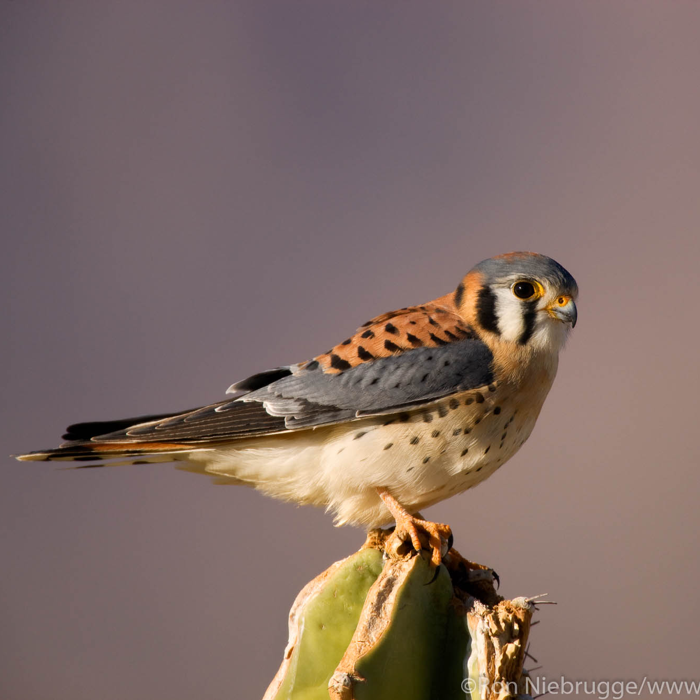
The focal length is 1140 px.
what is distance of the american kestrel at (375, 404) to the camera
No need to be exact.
about 446 mm
